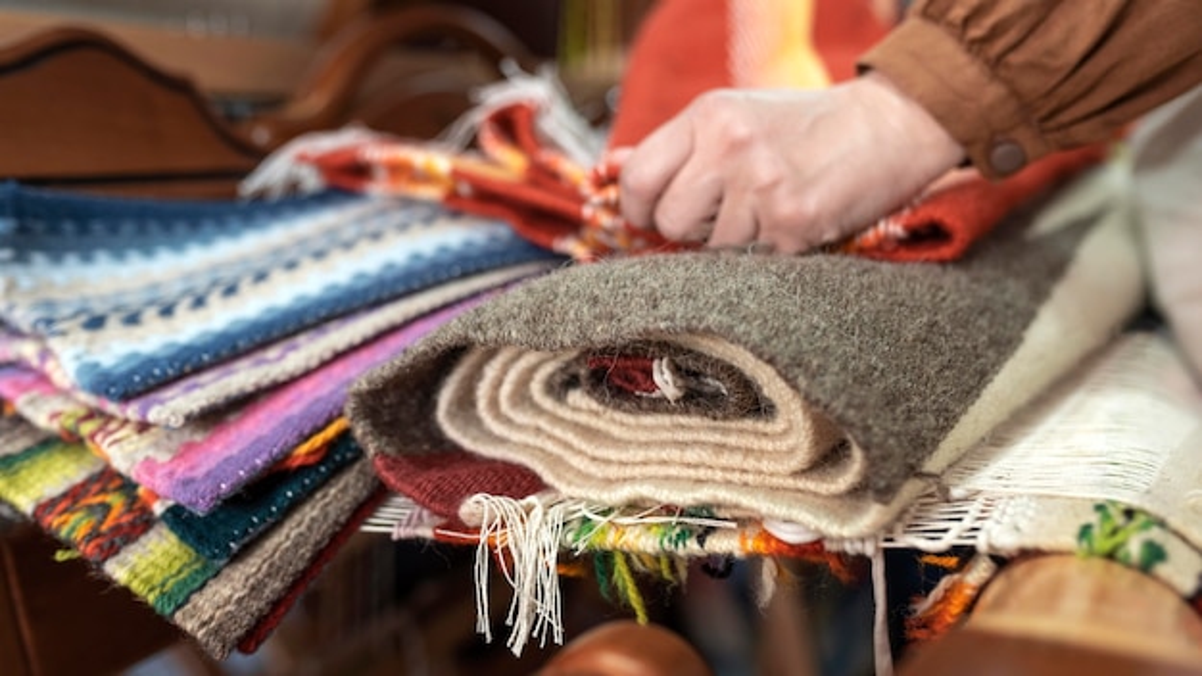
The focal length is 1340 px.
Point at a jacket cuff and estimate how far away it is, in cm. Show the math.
Position in the image: (959, 96)
Edge pixels: (889, 33), (1033, 160)
Apparent size = √((1033 - 889)² + (160 - 33)²) = 192 px
Real size ≈ 8.7 cm
Distance from the camera = focal length × real size / apparent size = 1340 × 8.7 / 192 = 60.7 cm
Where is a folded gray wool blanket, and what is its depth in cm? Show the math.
Position in the image: (763, 369)
Edge pixels: (354, 427), (1137, 306)
Apparent size = √((1137 - 354)² + (427 - 306)²) = 792 px
Real size ≈ 31.8 cm
Distance from the camera = focal length × real size / apparent size = 1340 × 31.8 / 792 = 53.8 cm
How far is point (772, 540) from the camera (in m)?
0.51
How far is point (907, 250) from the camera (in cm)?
62.9
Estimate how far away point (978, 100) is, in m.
0.60
